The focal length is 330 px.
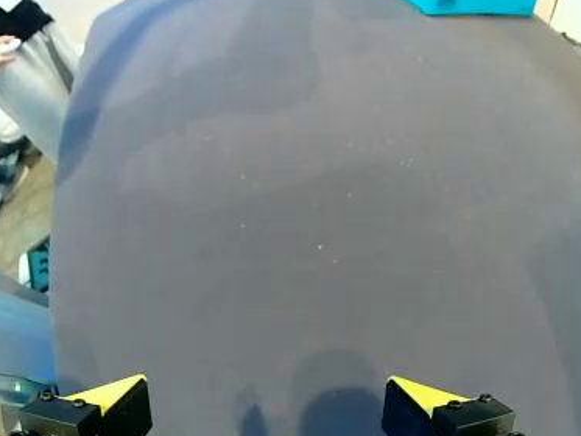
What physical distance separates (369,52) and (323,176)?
0.744 feet

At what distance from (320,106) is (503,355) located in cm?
32.1

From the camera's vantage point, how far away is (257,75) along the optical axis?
0.413 m

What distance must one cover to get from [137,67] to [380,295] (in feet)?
1.720

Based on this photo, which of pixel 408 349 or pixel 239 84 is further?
pixel 239 84

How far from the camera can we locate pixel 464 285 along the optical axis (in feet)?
0.836

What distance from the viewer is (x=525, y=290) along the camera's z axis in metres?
0.243

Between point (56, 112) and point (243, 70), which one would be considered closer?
point (243, 70)

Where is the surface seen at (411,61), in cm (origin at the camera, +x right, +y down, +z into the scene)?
(16.7, -21.8, 39.3)

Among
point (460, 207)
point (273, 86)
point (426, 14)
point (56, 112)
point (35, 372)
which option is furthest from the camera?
point (56, 112)

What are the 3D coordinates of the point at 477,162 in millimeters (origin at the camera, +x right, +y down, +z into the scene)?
(200, -65, 309)

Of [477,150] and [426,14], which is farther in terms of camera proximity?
[426,14]

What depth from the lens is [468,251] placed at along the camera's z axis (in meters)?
0.268

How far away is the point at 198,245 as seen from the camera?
30.8 centimetres

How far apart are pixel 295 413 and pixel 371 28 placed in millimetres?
513

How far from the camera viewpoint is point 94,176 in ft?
1.244

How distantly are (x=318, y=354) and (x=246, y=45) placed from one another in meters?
0.438

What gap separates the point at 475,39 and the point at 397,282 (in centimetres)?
43.4

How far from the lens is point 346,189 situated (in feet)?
1.027

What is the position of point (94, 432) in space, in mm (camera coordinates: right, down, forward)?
(-51, 55, 61)

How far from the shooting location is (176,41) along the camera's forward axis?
0.504 metres

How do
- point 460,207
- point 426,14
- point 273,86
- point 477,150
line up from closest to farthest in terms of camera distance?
point 460,207
point 477,150
point 273,86
point 426,14

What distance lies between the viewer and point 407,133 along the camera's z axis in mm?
336
